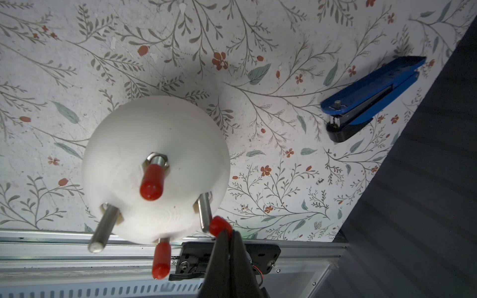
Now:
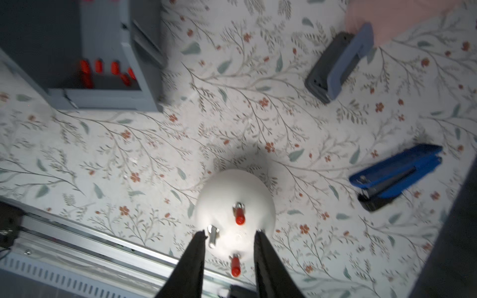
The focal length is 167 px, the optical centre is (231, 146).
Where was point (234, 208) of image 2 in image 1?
[145, 167]
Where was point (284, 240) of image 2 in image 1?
[243, 186]
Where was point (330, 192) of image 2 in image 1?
[298, 123]
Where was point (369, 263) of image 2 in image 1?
[325, 193]
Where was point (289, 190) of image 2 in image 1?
[249, 125]
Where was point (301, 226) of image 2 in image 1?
[262, 168]
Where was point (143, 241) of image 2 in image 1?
[34, 224]
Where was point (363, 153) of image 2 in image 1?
[341, 70]
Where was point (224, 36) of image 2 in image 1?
out of view
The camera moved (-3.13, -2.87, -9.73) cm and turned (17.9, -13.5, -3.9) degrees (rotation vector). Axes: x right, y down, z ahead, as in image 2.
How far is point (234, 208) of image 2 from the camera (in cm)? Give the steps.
Match in image 1: (145, 167)
Lens distortion: small
Without the rotation = (145, 167) rotated by (-17.9, 13.5, 3.9) degrees = (182, 215)
Parallax in x = 182 − 234 = -52 px
Pixels from centre = 182 − 231 = -49 px
Depth = (focal length × move right − pixels from centre × move ahead) ÷ parallax = (167 × (-3.13) − (-49) × (-9.73)) ÷ (-52) = (-522.71 − 476.77) ÷ (-52) = -999.48 ÷ (-52) = 19.2 cm
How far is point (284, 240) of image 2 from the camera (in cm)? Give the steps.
Match in image 1: (243, 186)
Lens distortion: small, but non-square pixels can throw off triangulation
Depth by eye ≈ 32.0 cm
